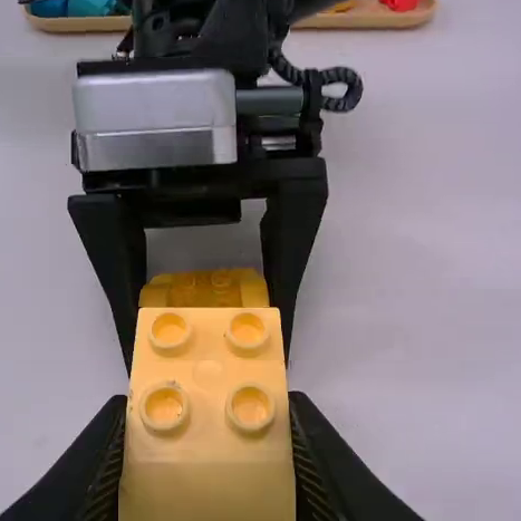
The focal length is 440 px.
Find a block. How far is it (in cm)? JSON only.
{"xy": [208, 434], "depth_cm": 8.3}
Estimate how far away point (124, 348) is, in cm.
18.1
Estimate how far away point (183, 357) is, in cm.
9.3
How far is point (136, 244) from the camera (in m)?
0.183
